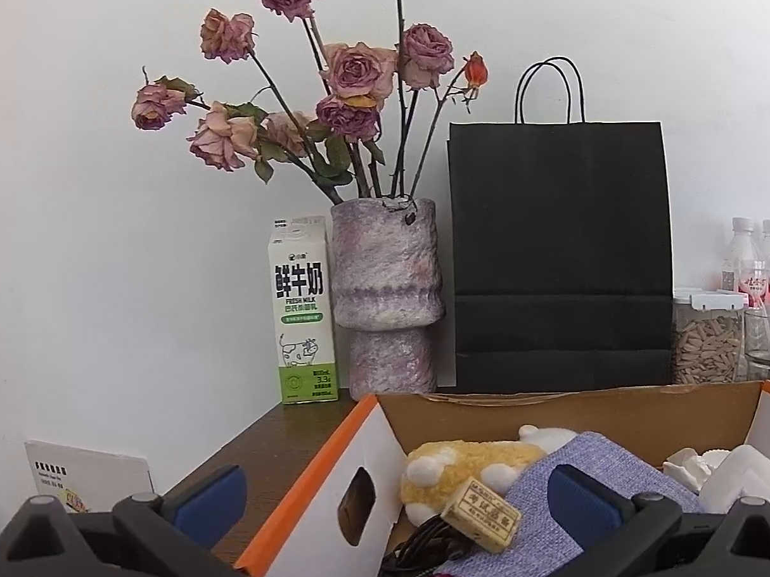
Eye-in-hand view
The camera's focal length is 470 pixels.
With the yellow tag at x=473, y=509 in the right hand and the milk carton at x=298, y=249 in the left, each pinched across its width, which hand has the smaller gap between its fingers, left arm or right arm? Right arm.
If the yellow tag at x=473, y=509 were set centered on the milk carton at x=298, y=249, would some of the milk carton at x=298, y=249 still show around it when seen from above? Yes.
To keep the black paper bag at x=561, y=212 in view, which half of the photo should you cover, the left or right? Left.
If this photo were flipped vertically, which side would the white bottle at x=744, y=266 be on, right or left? Right.
